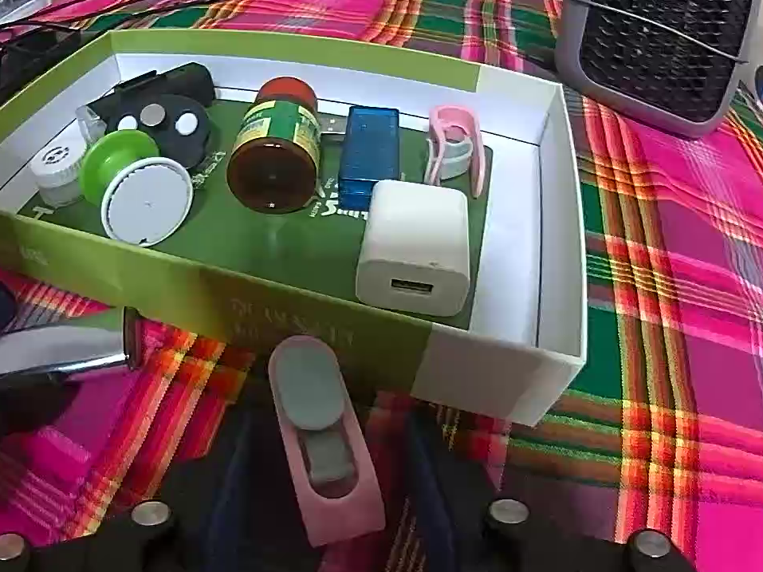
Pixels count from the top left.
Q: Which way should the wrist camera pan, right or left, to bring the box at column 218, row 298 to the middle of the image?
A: left
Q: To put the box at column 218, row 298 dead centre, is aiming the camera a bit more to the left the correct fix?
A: yes
